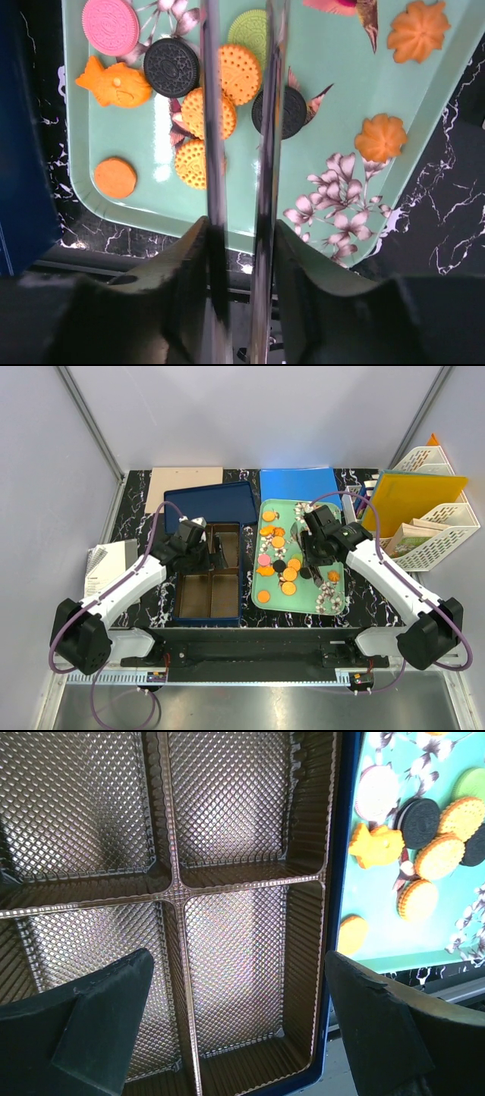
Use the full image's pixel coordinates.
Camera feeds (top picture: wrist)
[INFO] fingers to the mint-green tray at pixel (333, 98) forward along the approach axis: 0.135 m.
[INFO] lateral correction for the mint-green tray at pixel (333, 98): Right.
